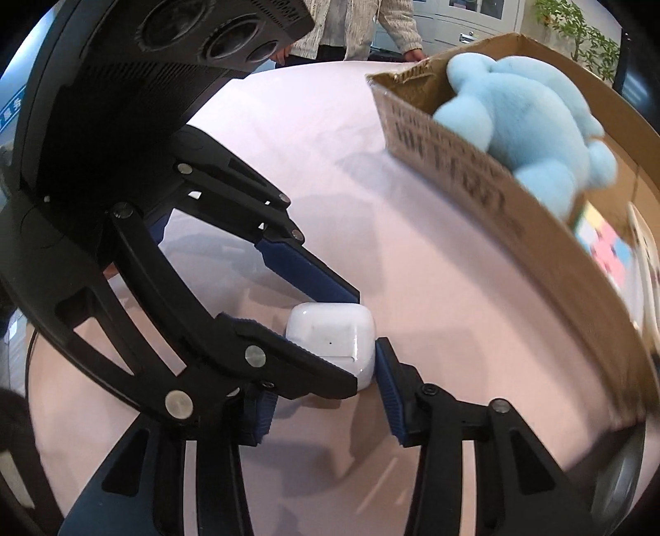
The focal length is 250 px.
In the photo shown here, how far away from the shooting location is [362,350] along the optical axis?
115 millimetres

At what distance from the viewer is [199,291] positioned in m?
0.167

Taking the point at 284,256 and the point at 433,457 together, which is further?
the point at 284,256

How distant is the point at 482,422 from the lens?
0.206 feet

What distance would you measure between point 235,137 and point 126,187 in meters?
0.238

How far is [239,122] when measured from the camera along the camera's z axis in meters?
0.283

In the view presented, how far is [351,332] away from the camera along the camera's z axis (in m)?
0.120

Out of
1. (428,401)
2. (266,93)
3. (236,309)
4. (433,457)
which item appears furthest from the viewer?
(266,93)

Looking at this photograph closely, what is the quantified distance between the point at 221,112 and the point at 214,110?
0.077 ft

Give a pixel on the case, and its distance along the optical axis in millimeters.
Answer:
(334, 336), 119 millimeters

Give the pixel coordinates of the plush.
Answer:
(524, 120)

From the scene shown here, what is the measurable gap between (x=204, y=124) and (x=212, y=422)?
378 mm

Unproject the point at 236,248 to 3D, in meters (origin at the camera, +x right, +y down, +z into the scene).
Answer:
(-0.071, -0.016, 0.185)

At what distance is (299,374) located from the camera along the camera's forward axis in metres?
0.079

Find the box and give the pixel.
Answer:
[487,194]

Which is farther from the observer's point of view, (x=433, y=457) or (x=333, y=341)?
(x=333, y=341)

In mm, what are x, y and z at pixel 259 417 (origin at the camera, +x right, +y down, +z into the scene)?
(-23, 48, 71)

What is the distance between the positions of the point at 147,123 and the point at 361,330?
128 mm

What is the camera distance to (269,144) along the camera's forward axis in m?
0.250

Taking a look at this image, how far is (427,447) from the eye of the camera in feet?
0.177
